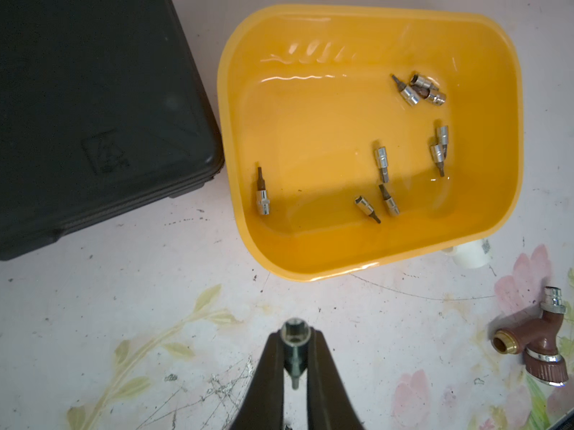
Query: Say the depth of the spot at (273, 309). Answer in a sentence.
Result: It's about 9.0 inches away.
Query: How far is the spot at (490, 101) away from the spot at (93, 296)? Tell me briefly.
Result: Best guess: 14.3 inches.
Query: What's the depth to the spot at (570, 148)? Tell me briefly.
Result: Looks like 12.0 inches.
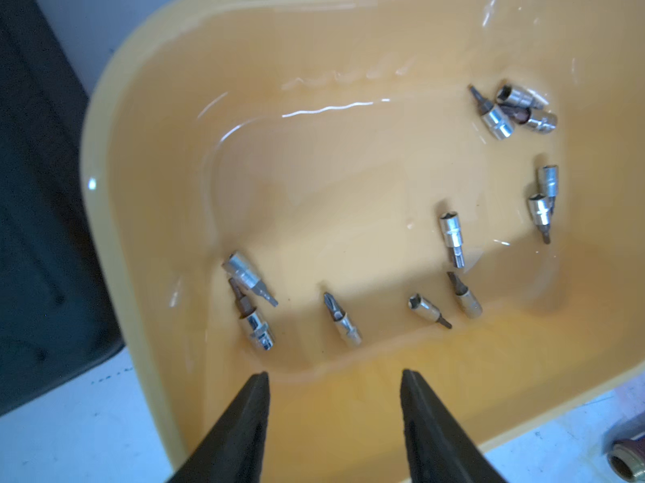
Query: Say the depth of the spot at (385, 325). Answer in a sentence.
Result: It's about 6.3 inches away.
Query: How far is the spot at (612, 446) away from the spot at (259, 273)? Tell me briefly.
Result: Best guess: 13.7 inches.
Query: What's the depth to the spot at (444, 101)? Tell me briefly.
Result: Looks like 5.7 inches.
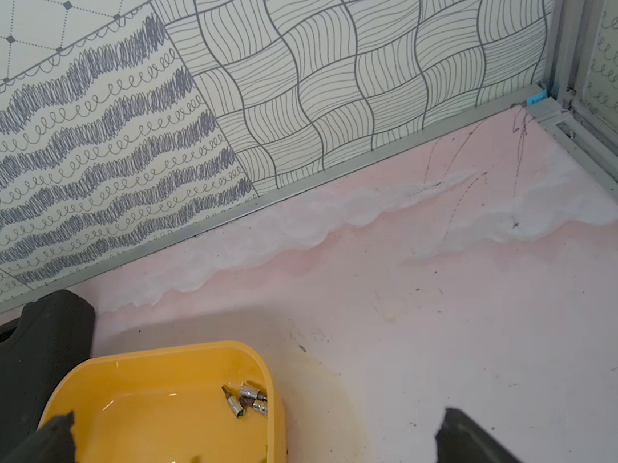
Query: Say the depth of the spot at (96, 379). Answer in a sentence.
Result: It's about 14.9 inches away.
Query: How far is the spot at (514, 351) away from the spot at (438, 320)? Tell me briefly.
Result: Best guess: 2.3 inches.
Query: What's the depth to the spot at (514, 351)? Tell me briefly.
Result: Looks like 13.5 inches.
